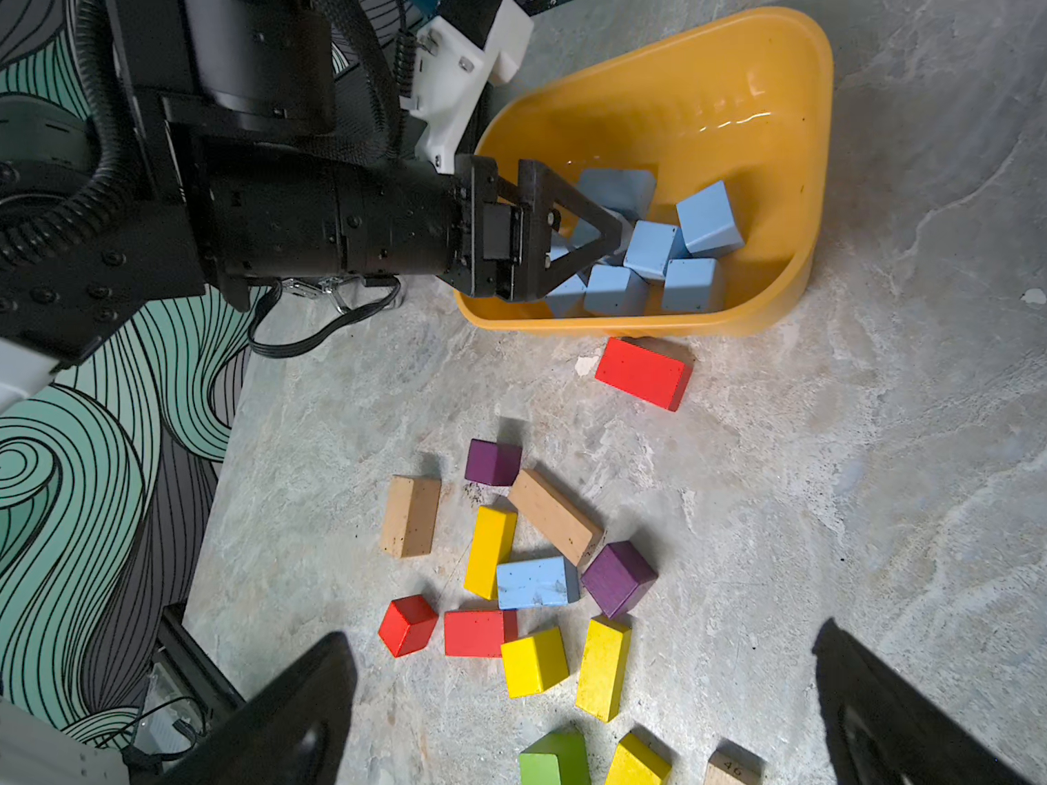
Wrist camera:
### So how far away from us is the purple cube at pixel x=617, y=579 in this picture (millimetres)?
The depth is 275mm.

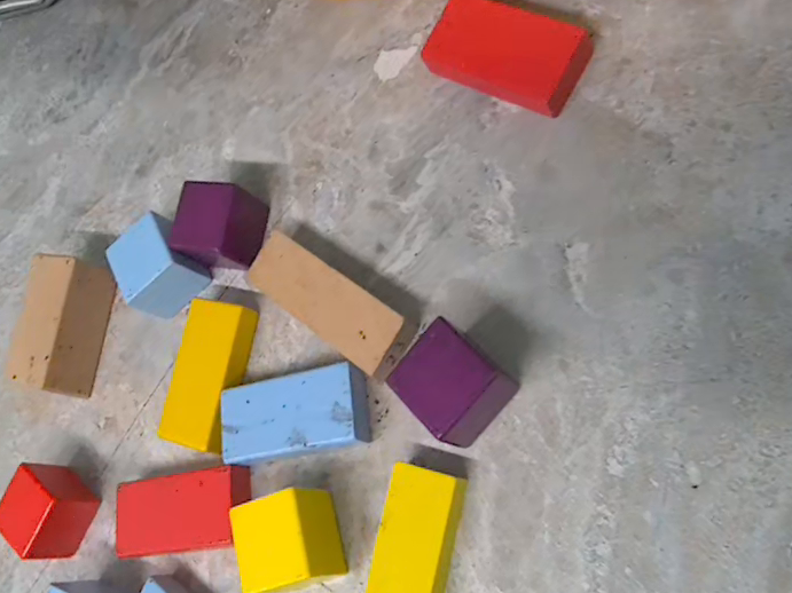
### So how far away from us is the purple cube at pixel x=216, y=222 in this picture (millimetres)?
The depth is 329mm.

